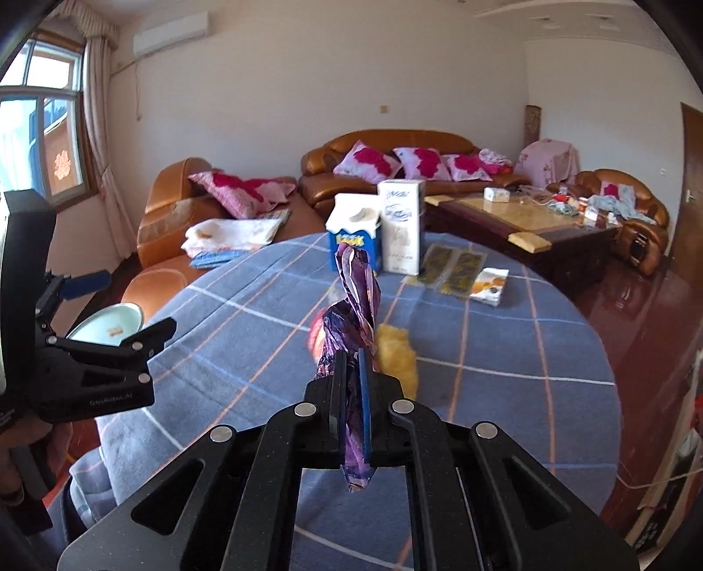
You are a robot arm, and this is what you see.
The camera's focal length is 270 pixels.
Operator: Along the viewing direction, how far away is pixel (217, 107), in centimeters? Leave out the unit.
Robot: 195.1
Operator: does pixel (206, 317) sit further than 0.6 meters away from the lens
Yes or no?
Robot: no
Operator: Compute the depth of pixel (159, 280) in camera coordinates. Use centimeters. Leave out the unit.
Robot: 91.6
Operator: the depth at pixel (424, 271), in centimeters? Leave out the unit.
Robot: 38.6
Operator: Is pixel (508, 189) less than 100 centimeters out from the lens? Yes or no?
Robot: no
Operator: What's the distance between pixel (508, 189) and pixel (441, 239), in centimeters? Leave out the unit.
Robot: 240.6
